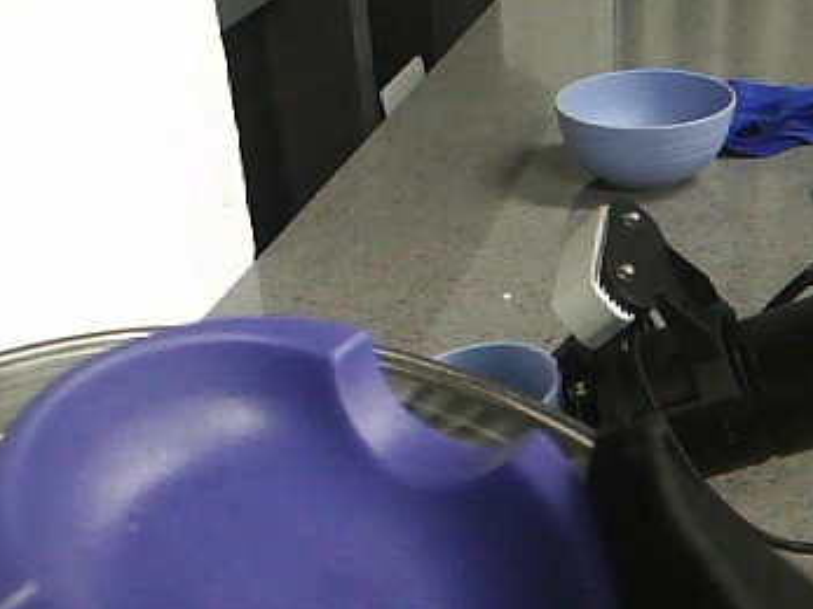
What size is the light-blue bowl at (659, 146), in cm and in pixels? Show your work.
True size ≈ 13.3 cm
Edge pixels: (561, 128), (727, 128)
Apparent size = 727 − 561 = 166 px
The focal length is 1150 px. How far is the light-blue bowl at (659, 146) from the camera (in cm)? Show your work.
Depth = focal length × true size ÷ apparent size = 1150 × 13.3 ÷ 166 = 92.1 cm
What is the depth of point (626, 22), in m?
1.485
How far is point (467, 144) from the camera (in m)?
1.134
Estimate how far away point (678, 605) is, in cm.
10.0
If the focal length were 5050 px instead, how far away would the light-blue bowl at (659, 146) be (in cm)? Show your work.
Depth = focal length × true size ÷ apparent size = 5050 × 13.3 ÷ 166 = 404.6 cm
